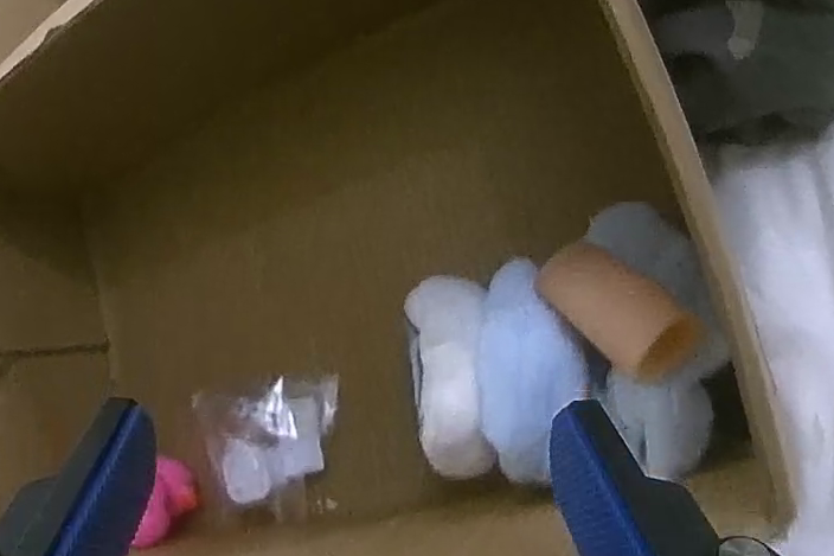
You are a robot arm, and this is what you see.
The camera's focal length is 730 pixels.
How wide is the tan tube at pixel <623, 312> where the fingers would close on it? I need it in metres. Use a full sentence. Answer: The tan tube at pixel <623, 312> has a width of 0.022 m.
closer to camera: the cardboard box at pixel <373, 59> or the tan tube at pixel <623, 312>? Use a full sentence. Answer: Depth-wise, of the cardboard box at pixel <373, 59> and the tan tube at pixel <623, 312>, the nearer is the tan tube.
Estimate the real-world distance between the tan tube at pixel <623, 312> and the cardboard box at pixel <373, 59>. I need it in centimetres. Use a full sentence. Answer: The Euclidean distance from the tan tube at pixel <623, 312> to the cardboard box at pixel <373, 59> measures 14.8 cm.
